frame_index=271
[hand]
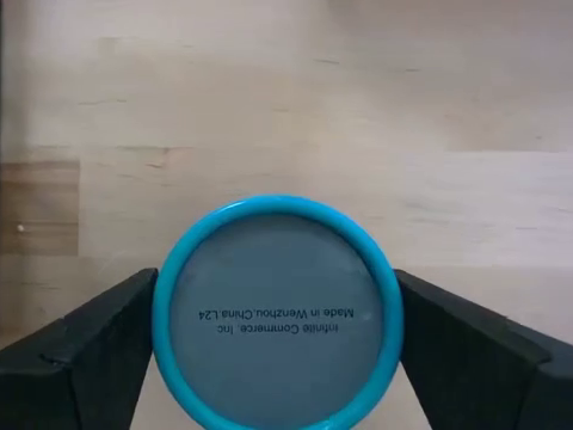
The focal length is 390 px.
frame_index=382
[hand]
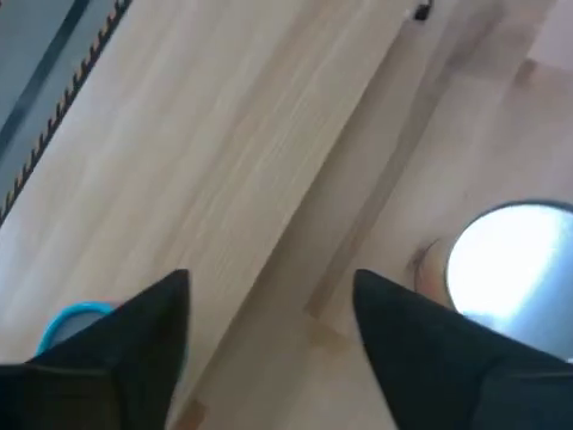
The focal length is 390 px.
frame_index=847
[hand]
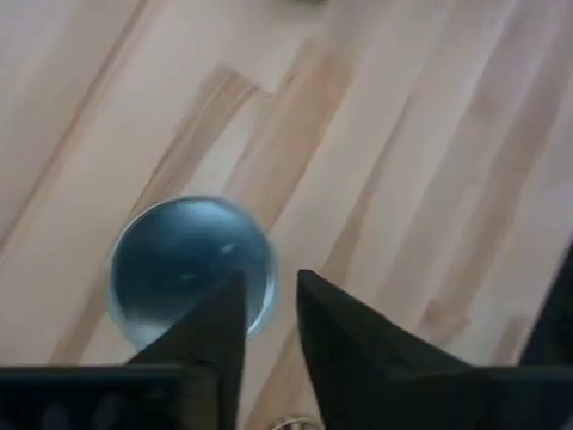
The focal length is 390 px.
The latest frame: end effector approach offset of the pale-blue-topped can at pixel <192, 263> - 4cm
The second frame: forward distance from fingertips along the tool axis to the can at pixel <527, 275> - 4cm
